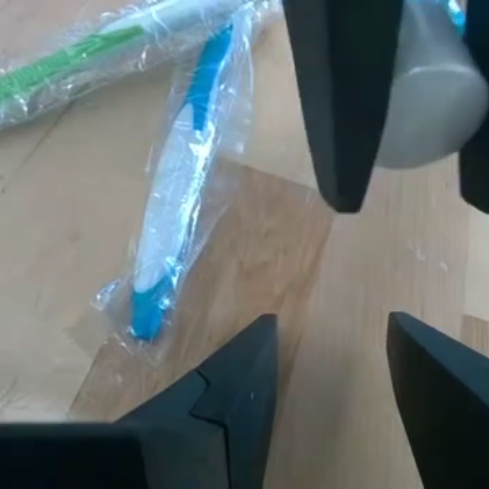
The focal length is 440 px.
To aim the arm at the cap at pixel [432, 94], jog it 0.4 in right and 2.2 in up.
